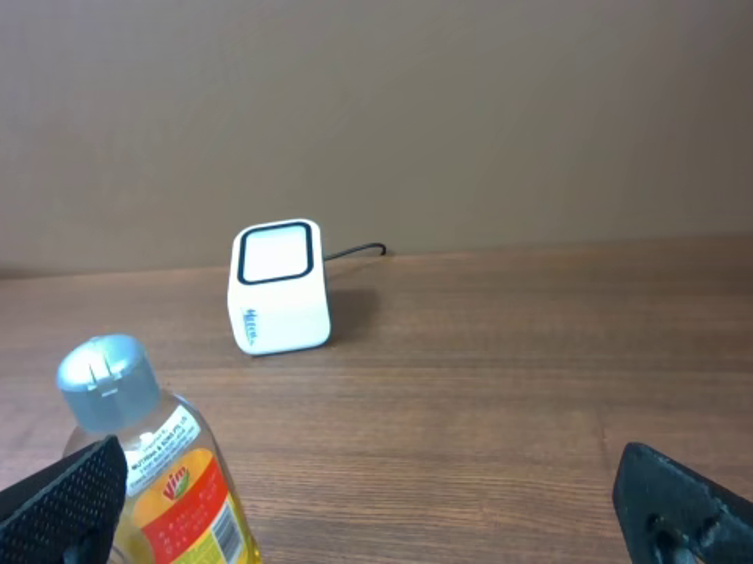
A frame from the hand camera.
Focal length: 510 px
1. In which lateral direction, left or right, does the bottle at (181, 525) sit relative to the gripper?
left
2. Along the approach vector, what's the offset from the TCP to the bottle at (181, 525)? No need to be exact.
Roughly 3 inches ahead of the tips.
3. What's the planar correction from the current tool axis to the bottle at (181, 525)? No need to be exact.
Go 3 inches to the left and 4 inches down.
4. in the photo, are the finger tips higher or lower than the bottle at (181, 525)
The finger tips are higher in the photo.
